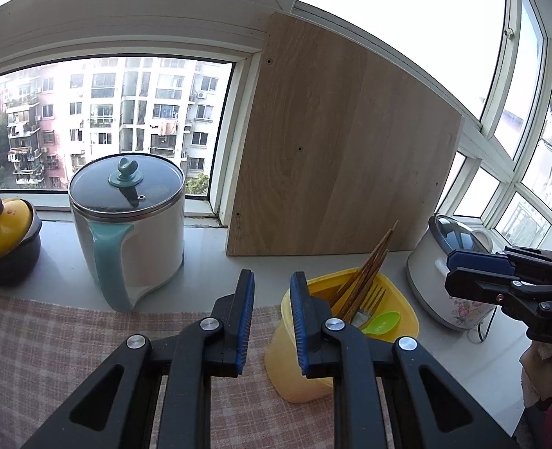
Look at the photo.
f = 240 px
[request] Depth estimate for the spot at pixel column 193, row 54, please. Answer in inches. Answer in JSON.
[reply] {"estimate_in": 12}
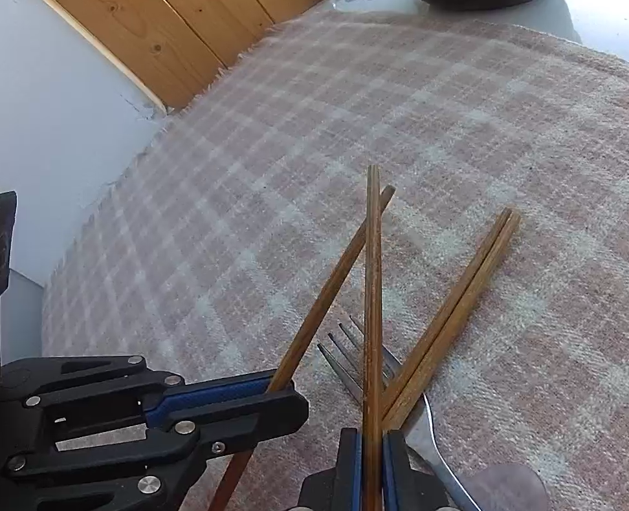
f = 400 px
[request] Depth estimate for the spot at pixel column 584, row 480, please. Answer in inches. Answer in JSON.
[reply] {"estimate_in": 4}
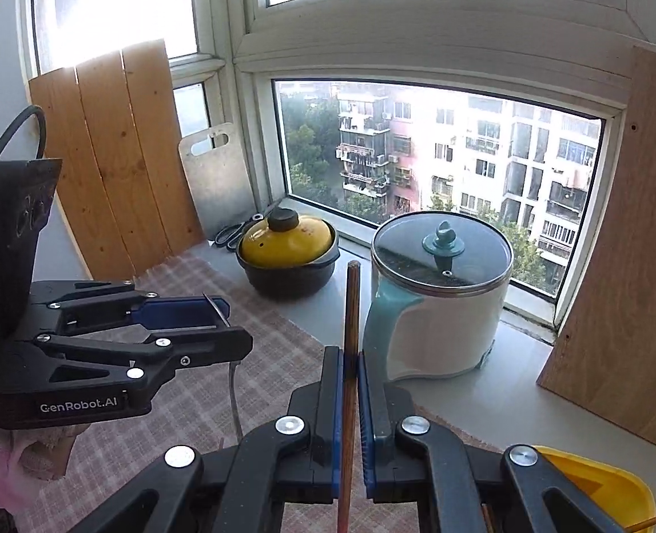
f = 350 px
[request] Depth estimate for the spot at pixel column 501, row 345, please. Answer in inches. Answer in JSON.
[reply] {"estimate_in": 17}
